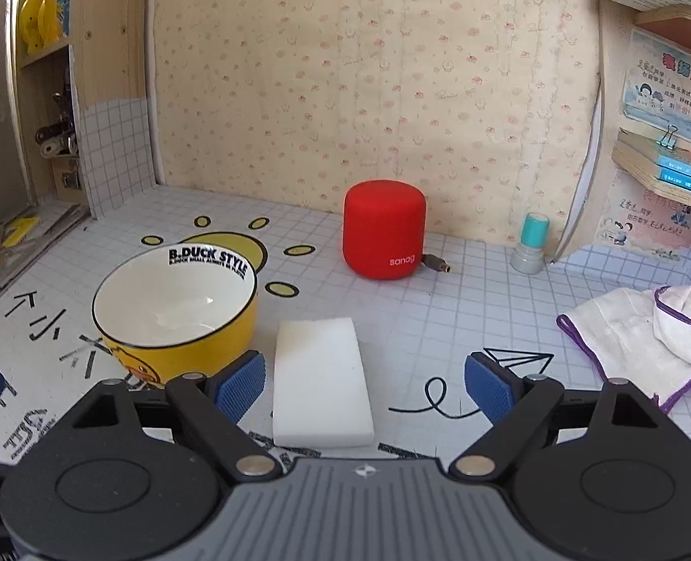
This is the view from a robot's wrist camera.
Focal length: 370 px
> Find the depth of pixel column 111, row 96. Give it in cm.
40.4 cm.
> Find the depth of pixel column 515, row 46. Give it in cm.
29.8 cm.
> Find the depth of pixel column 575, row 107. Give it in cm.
30.6 cm.
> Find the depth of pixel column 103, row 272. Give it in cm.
34.6 cm.
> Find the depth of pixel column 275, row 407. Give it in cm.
21.7 cm.
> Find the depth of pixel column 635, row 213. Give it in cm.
32.2 cm.
